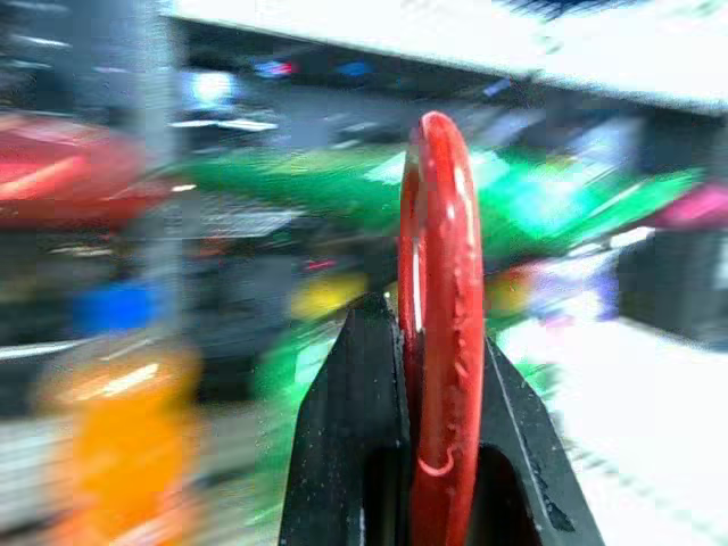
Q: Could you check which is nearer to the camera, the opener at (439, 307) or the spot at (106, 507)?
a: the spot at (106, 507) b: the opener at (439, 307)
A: b
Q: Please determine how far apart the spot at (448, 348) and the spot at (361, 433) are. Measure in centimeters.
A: 2 centimetres
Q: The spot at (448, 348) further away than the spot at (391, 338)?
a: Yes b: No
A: b
